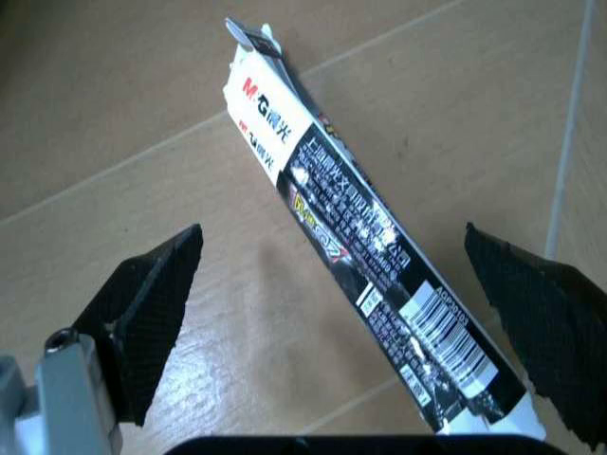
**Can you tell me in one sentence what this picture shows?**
A long, narrow black-and-white cardboard box with Chinese text and a barcode lies on a tan tiled floor between two dark gripper fingers.

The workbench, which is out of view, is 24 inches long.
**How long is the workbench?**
The workbench is 24 inches long.

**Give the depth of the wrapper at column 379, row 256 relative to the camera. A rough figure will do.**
about 13 cm

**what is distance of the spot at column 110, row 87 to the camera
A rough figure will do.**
about 18 cm

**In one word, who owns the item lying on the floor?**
Unknown

